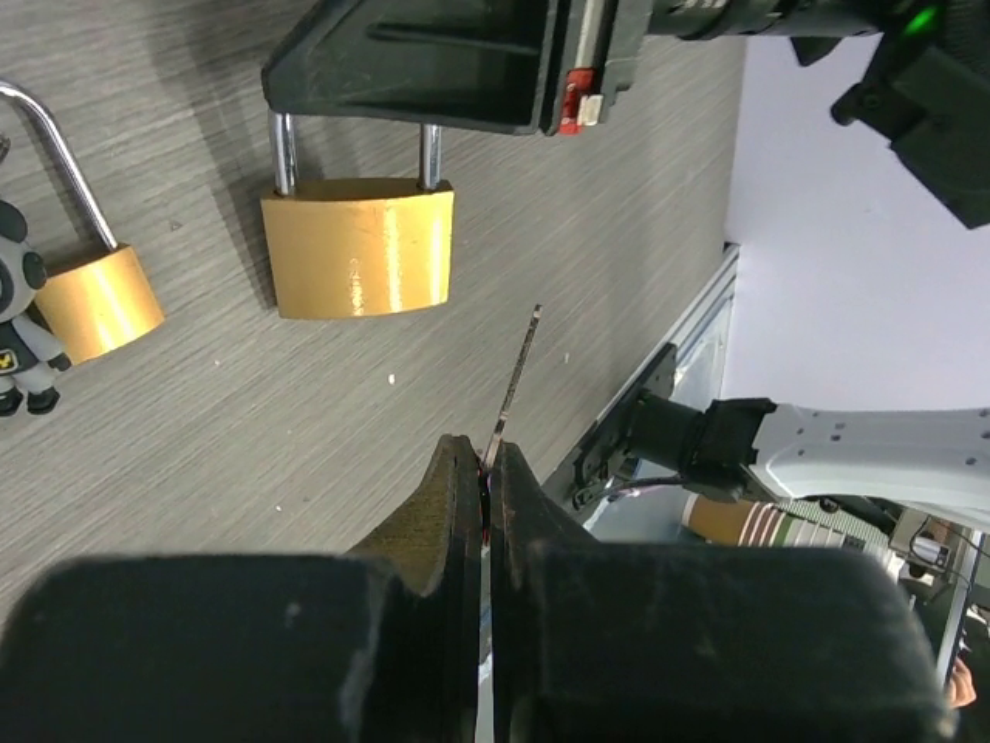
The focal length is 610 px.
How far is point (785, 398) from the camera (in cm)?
85.7
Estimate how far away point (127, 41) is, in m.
0.17
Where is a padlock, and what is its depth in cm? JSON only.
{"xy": [359, 246], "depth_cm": 21.1}
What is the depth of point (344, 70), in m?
0.17
